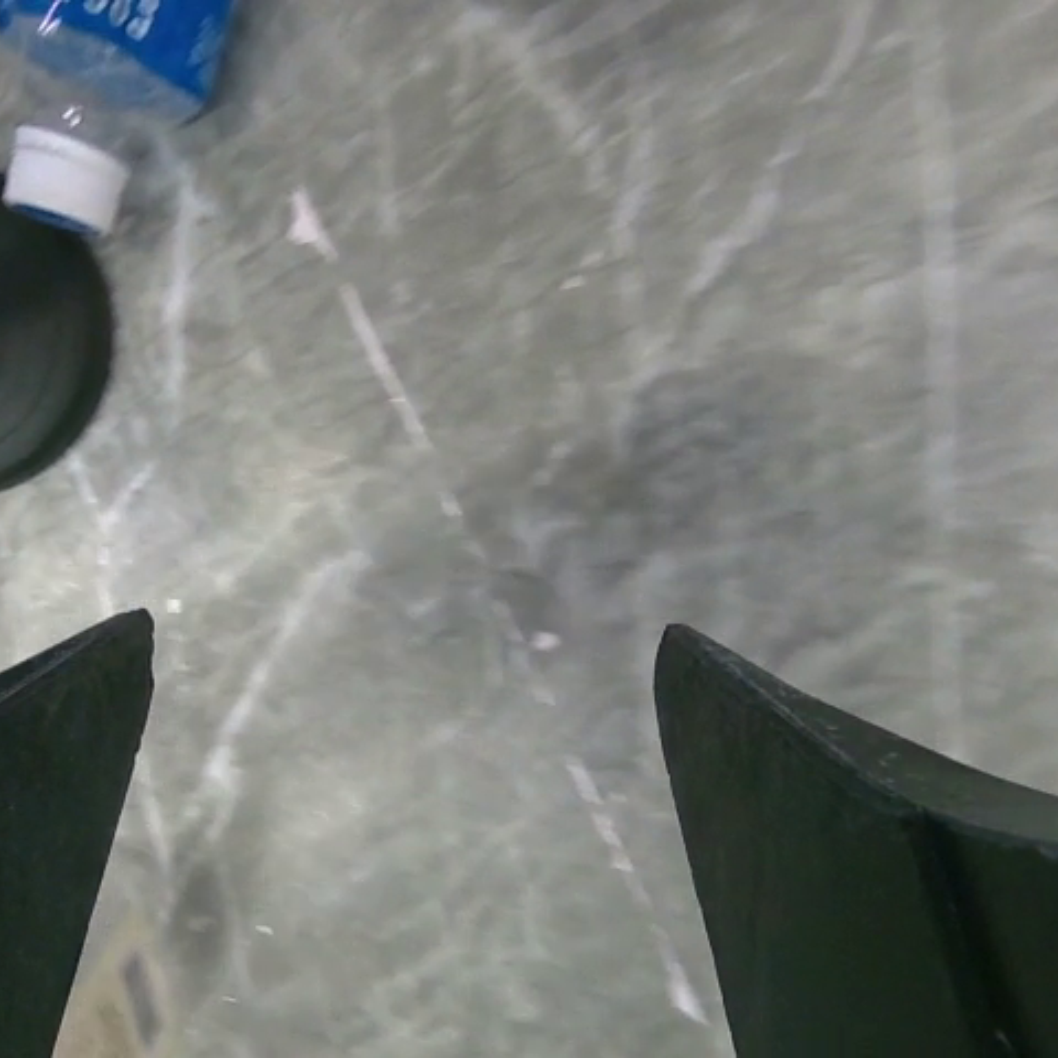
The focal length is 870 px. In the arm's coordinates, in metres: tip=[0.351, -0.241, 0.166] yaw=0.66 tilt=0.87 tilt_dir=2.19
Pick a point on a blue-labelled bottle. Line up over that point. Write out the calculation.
Blue-labelled bottle: pixel (122, 42)
Spot straight below the gripper: (407, 580)
Offset right in the picture: about -0.078 m
Offset up in the picture: about 0.151 m
Picture right, in the arm's axes = (cos(yaw), sin(yaw)) = (cos(0.66), sin(0.66)) = (0.790, 0.613)
Picture up, in the arm's axes = (-sin(yaw), cos(yaw)) = (-0.613, 0.790)
Move = offset right * picture right + offset up * picture up = -0.078 * (0.790, 0.613) + 0.151 * (-0.613, 0.790) = (-0.154, 0.071) m
Goal = tip + move = (0.351, -0.241) + (-0.154, 0.071) = (0.197, -0.170) m
Distance to move = sqrt((-0.154)^2 + 0.071^2) = 0.170 m
Lined up before moving (within 0.02 m)? 0.170 >= 0.02, so no
